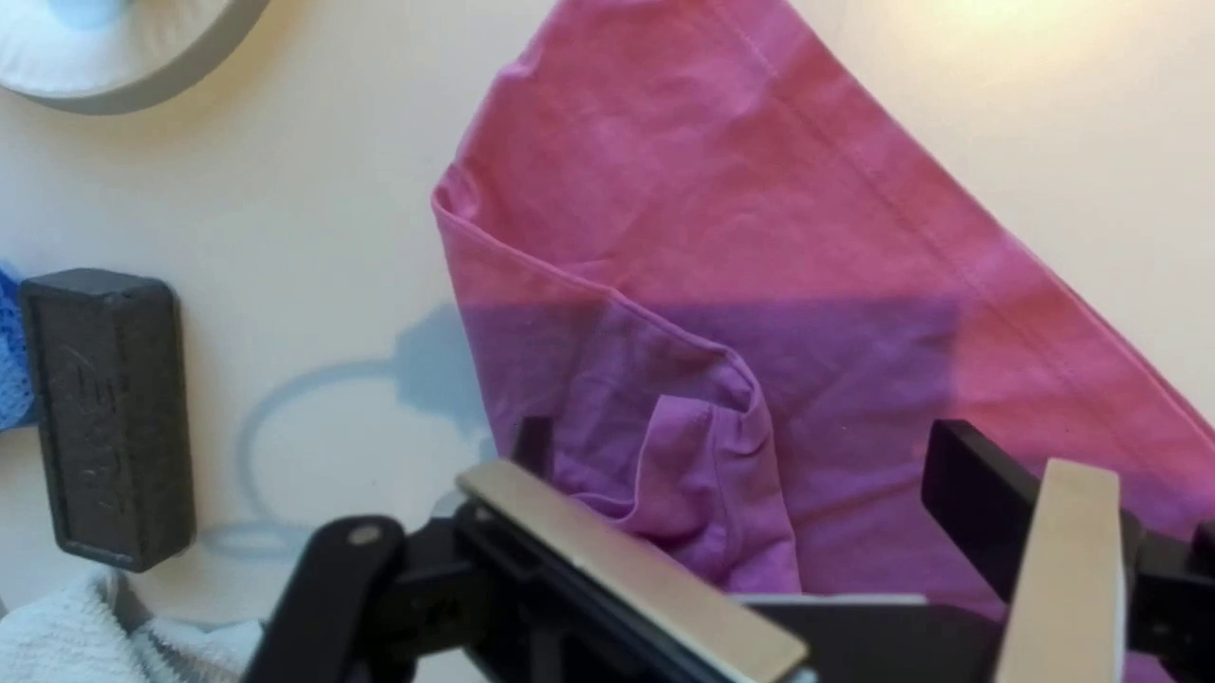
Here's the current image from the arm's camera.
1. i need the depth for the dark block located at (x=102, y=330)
Around 0.271m.
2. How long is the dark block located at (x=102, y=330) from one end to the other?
Around 0.130m.
